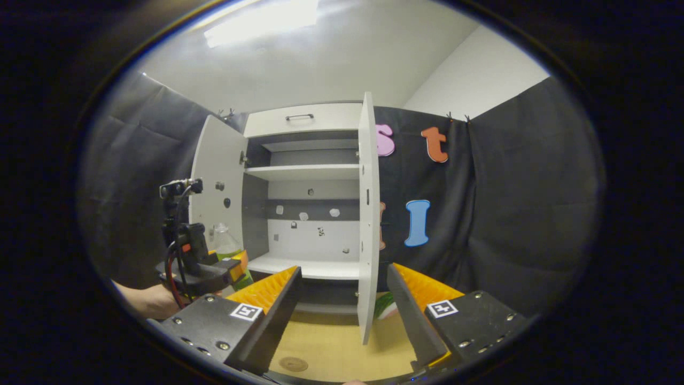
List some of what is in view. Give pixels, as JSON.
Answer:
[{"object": "round brown coaster", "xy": [294, 364]}, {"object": "wooden table", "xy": [331, 343]}]

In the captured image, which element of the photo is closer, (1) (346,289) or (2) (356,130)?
(2) (356,130)

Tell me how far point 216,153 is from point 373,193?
50.5 cm

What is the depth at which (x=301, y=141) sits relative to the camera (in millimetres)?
724

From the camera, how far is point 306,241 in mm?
857

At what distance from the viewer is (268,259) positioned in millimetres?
753

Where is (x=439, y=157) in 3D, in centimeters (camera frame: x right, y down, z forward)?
(62.6, -28.8, 95.8)

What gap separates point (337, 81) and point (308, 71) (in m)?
0.43

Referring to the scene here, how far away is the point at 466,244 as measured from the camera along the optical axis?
91.8cm

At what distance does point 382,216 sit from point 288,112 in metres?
0.78

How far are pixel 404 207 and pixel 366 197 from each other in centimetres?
61.2

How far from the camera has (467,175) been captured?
0.93 meters

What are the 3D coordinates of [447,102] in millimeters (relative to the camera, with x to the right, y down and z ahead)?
(1059, -1076, 1244)

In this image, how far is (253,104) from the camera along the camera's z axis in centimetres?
193.8

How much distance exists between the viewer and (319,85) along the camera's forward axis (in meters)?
1.83

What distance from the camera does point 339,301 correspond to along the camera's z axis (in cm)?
74.8

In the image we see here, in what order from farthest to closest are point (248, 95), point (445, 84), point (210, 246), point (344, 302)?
point (248, 95) > point (445, 84) > point (344, 302) > point (210, 246)

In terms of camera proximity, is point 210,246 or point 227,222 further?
point 227,222
